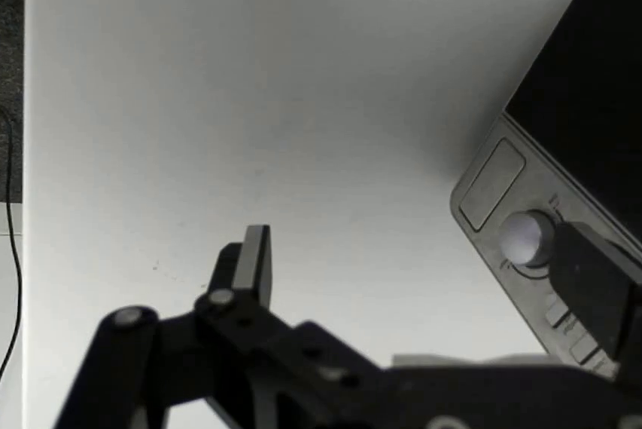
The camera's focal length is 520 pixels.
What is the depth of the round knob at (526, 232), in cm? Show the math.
True span ≈ 3.0 cm
Opposite edges: (526, 211), (526, 265)
Span in pixels = 265 − 211 = 54 px
Depth = focal length × true span / span in pixels = 520 × 3.0 / 54 = 28.9 cm
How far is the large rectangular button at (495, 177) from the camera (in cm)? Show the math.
True span ≈ 5.7 cm
Opposite edges: (467, 220), (515, 148)
Span in pixels = √((515 − 467)² + (220 − 148)²) = 87 px
Depth = focal length × true span / span in pixels = 520 × 5.7 / 87 = 34.1 cm
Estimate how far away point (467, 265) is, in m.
0.442
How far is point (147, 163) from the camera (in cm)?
29.8
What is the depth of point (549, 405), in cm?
7.8
